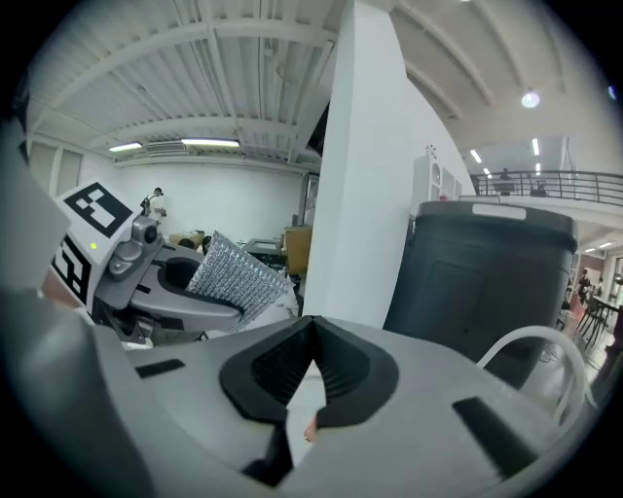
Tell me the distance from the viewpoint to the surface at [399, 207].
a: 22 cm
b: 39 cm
b: 39 cm
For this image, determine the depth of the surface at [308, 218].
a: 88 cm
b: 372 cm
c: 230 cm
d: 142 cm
c: 230 cm
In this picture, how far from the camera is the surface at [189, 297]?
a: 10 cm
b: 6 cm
a: 10 cm
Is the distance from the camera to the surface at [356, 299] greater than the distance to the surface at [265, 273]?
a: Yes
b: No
a: Yes
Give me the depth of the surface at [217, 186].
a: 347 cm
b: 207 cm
a: 347 cm
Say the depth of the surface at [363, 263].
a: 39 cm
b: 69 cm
a: 39 cm
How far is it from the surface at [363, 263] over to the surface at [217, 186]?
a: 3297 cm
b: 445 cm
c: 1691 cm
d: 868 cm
b: 445 cm
